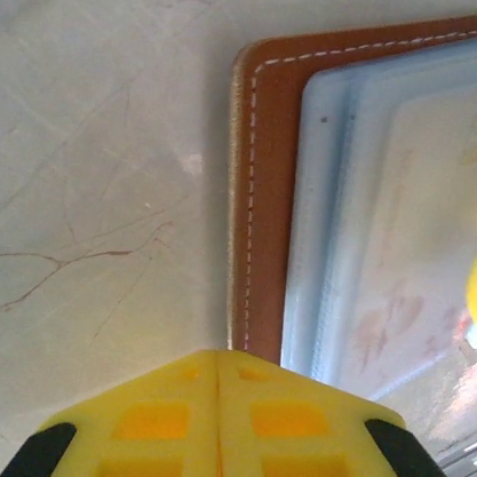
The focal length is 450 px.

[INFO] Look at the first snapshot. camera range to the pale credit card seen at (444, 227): 10.1 centimeters
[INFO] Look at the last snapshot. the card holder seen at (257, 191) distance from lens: 8.0 centimeters
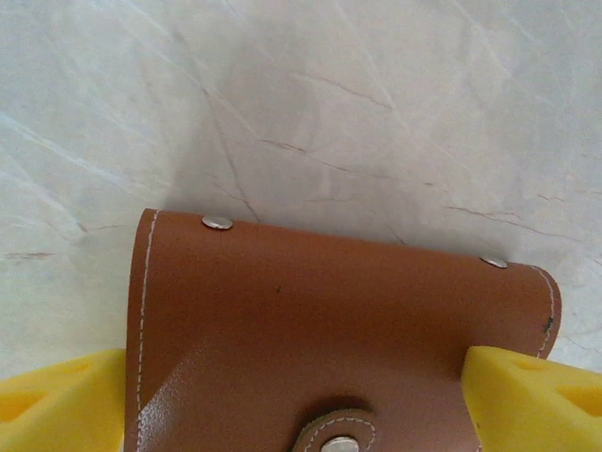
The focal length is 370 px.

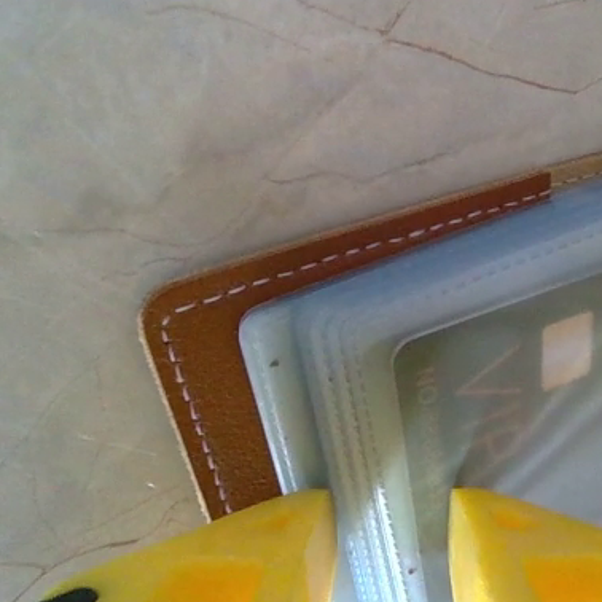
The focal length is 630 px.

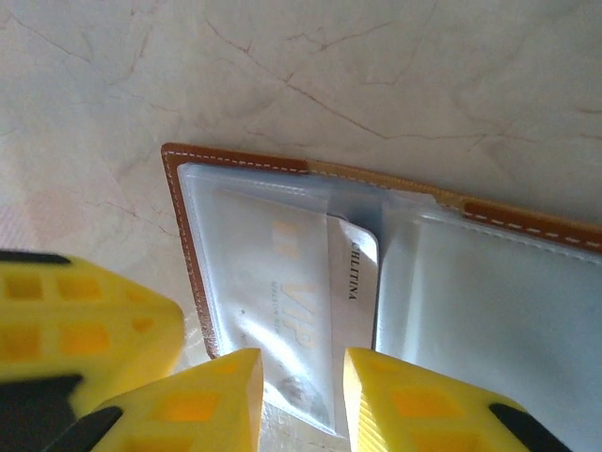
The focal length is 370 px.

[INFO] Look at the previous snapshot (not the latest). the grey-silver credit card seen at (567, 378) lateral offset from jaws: 2.6 centimeters to the right
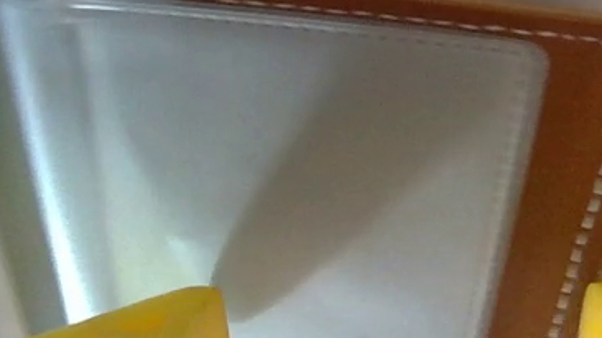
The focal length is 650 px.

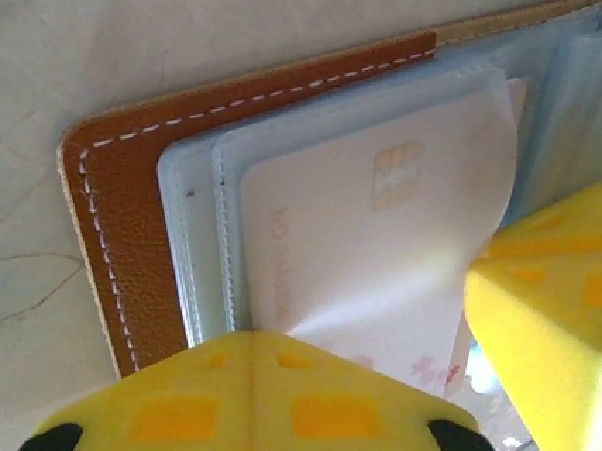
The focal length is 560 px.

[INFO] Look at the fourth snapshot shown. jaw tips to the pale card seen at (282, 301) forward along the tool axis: 2.7 centimeters
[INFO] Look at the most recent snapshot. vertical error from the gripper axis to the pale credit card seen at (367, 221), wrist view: 2.2 centimeters up
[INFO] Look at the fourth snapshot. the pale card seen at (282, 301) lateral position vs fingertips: 0.6 centimeters to the left
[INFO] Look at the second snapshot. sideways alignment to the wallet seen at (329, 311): 0.7 centimeters to the right
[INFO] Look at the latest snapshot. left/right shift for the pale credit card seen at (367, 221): 1.9 centimeters to the right
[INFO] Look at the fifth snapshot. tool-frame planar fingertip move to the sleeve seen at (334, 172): 1.0 centimeters to the left, then 1.9 centimeters up
